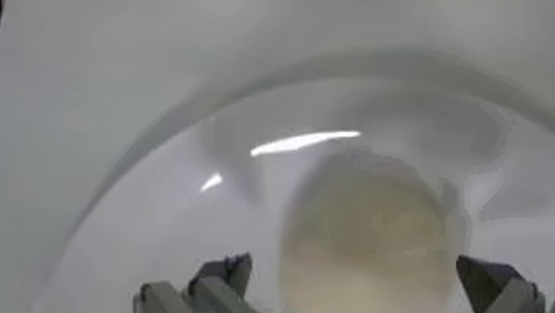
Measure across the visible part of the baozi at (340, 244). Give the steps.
Real size ≈ 7.9 cm
Edge pixels: (282, 244), (448, 244)
Apparent size = 448 − 282 = 166 px
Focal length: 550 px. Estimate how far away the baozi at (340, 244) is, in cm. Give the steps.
Distance = focal length × real size ÷ apparent size = 550 × 7.9 ÷ 166 = 26.2 cm
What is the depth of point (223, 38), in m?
0.292
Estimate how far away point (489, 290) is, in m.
0.196
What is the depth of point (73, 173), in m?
0.287
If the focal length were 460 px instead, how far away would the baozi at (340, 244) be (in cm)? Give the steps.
Distance = focal length × real size ÷ apparent size = 460 × 7.9 ÷ 166 = 21.9 cm
